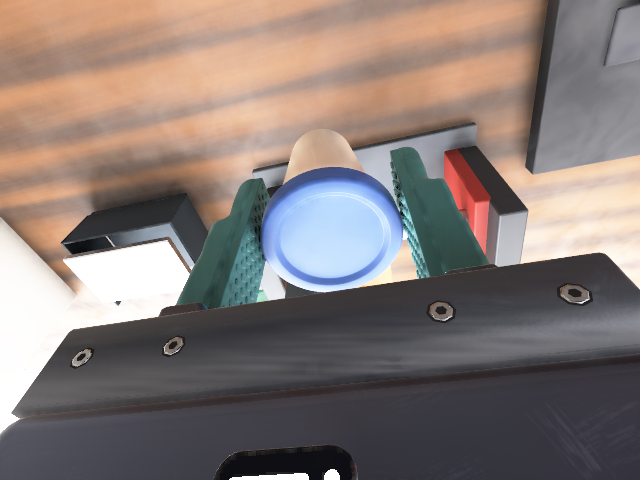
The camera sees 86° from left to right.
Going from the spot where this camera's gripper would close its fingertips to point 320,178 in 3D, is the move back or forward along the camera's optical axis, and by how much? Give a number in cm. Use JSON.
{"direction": "back", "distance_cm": 4.0}

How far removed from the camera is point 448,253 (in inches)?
3.38

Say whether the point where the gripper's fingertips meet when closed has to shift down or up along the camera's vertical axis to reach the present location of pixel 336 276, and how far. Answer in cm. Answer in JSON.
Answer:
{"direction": "down", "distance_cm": 3.9}

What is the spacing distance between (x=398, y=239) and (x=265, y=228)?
4.8 cm

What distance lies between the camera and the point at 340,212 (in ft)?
0.393

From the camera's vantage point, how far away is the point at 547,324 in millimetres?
52

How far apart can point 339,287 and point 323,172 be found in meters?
0.049

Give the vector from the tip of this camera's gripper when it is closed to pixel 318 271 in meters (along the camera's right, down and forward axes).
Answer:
(-0.005, 0.037, -0.014)

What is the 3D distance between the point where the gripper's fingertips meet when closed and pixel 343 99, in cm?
19.2

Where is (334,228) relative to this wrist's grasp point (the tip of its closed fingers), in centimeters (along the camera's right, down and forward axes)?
(0.1, 2.0, -2.7)

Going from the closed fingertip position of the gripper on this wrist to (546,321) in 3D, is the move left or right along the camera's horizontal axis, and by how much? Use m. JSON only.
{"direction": "right", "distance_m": 0.031}

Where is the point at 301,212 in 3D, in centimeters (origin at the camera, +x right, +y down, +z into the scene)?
(-0.6, -0.9, 11.9)

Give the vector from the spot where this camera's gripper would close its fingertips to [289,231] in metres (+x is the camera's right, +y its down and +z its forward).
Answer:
(-0.015, 0.021, -0.027)

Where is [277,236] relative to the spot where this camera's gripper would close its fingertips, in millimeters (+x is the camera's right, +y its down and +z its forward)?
(-19, 23, -27)

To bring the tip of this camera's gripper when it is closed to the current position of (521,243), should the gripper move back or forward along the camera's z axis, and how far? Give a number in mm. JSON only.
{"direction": "forward", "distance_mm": 107}

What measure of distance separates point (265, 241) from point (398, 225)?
1.88 inches

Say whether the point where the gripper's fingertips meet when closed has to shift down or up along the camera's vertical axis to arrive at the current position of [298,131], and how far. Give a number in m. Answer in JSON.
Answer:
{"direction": "up", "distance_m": 0.080}

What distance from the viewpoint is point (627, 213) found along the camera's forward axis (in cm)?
38.0

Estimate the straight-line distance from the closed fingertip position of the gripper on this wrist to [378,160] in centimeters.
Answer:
20.3

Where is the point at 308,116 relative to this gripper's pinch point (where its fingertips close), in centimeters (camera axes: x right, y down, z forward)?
(-1.5, -9.1, 17.1)
